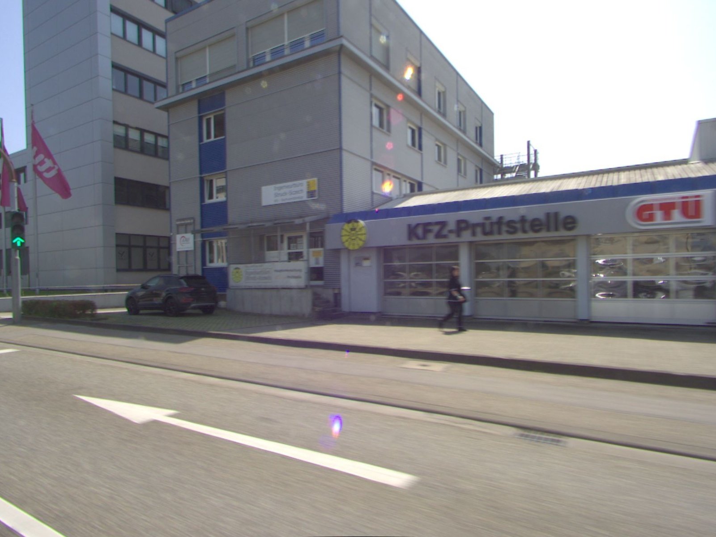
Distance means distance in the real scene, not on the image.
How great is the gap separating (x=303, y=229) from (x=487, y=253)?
35.6 ft

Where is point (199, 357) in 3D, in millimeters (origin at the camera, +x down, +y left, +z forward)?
(1582, 2913, 8067)

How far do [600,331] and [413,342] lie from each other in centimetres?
544

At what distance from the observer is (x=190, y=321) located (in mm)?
14481

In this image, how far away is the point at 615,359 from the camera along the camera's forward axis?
7.52 metres

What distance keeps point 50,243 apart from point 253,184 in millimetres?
18222

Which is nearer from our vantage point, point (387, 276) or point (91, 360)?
point (91, 360)

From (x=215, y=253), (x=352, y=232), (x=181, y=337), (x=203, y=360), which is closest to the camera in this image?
(x=203, y=360)

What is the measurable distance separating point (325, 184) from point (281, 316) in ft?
17.4

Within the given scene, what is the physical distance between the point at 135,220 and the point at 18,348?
19597 mm

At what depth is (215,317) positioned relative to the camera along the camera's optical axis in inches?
622

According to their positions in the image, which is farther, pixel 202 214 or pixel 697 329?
pixel 202 214

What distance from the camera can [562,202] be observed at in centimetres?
1266

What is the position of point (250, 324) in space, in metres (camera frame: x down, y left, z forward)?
(1.66, 3.34, 13.60)

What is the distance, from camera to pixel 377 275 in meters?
16.4

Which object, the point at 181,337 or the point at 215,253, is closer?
the point at 181,337

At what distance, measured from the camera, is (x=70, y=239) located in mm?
27532

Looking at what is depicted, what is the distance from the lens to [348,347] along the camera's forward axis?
8.05 metres

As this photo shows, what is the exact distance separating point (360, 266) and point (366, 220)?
174 centimetres

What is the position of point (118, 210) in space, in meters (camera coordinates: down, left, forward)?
(-3.38, 14.52, 26.67)

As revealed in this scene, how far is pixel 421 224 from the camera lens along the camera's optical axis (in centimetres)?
1485

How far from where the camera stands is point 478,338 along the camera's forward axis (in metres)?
10.2

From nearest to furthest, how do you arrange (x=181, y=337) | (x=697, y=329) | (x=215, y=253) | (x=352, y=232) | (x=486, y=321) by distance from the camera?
(x=181, y=337), (x=697, y=329), (x=486, y=321), (x=352, y=232), (x=215, y=253)
